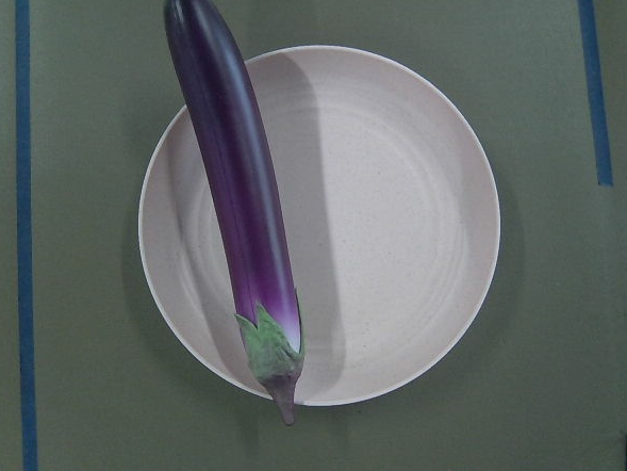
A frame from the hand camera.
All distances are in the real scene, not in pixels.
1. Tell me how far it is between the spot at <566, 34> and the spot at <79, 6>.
They're about 0.349 metres apart.
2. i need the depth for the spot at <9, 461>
Its depth is about 0.330 metres.
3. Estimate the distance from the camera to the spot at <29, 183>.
Close to 0.346 metres.
